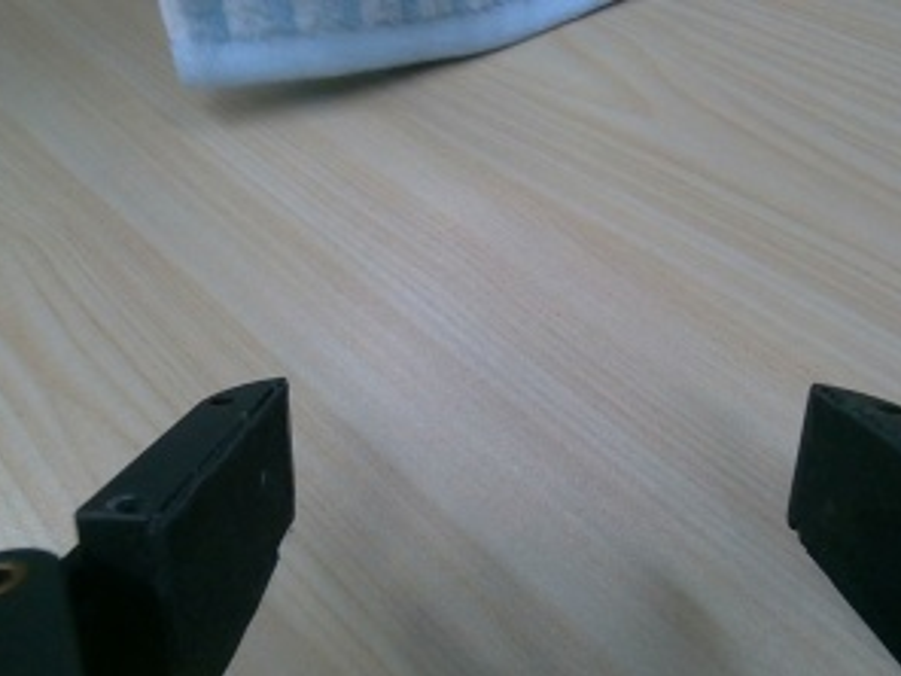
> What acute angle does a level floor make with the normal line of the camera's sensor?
roughly 55 deg
